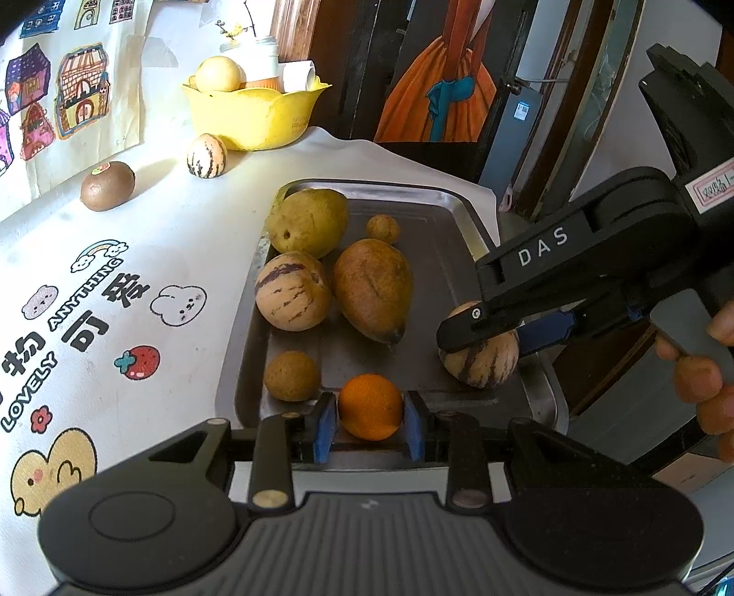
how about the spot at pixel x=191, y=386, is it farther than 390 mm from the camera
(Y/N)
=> N.
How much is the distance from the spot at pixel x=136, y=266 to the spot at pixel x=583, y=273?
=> 288 mm.
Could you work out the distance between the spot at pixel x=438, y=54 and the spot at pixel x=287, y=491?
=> 1016 mm.
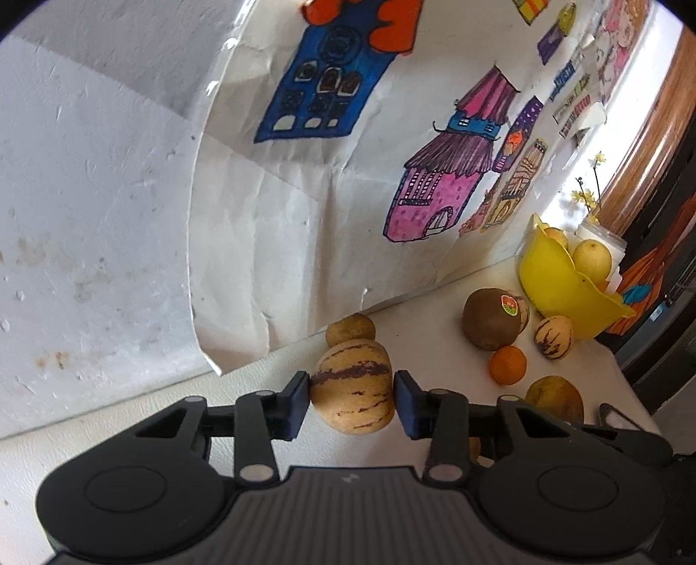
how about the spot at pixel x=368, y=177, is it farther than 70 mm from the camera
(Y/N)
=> Y.
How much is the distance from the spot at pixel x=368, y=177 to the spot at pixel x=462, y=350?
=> 191 mm.
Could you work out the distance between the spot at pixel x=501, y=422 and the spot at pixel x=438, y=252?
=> 151 mm.
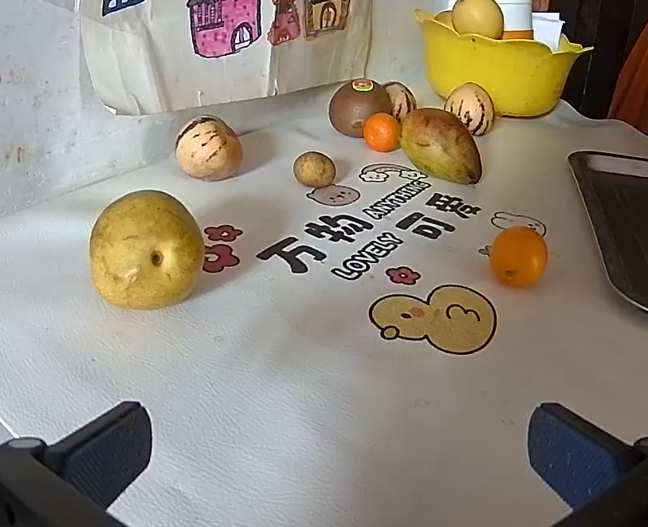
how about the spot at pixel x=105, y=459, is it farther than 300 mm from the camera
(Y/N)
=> N.
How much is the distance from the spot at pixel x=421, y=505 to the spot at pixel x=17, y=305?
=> 207 mm.
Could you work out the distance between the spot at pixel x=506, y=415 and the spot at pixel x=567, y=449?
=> 125 mm.
